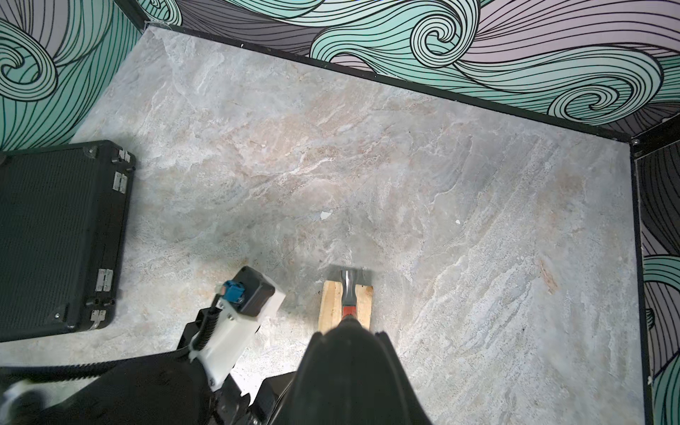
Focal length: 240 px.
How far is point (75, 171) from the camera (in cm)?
40.8
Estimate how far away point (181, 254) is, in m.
0.429
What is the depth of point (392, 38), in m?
0.490
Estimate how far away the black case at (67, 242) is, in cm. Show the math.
Actual size ~ 29.5 cm
Edge pixels: (67, 144), (67, 332)
Size in pixels = 332 - 144 = 188 px
Distance = focal length * actual size / size in pixels = 240 * 29.5 / 188 = 37.7 cm
